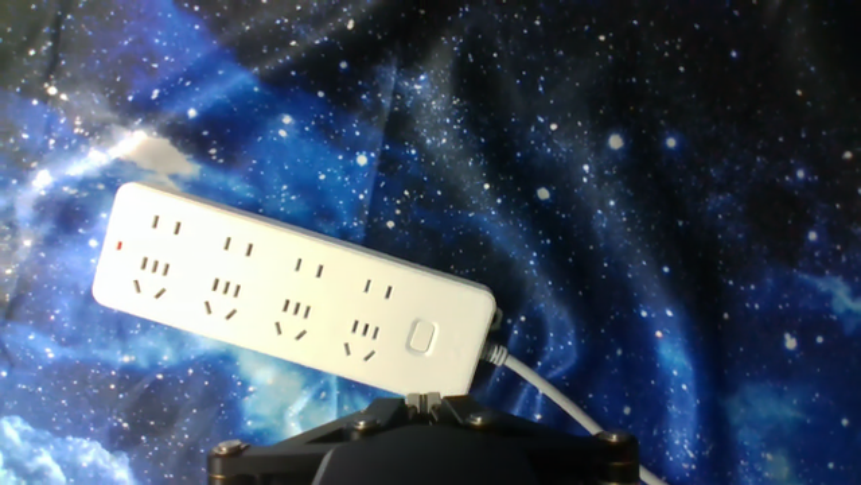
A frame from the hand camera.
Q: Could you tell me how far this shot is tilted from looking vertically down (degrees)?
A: 6
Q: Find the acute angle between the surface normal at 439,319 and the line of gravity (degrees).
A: 4
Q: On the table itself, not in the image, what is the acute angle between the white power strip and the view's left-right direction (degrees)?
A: 17
